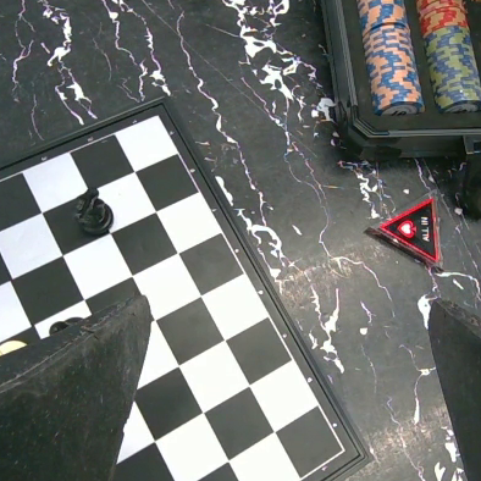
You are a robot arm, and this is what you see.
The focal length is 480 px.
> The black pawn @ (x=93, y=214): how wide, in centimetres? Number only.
2.4
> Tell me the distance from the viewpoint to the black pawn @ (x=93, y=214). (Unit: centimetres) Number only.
32.3
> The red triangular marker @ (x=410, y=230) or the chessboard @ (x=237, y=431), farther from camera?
red triangular marker
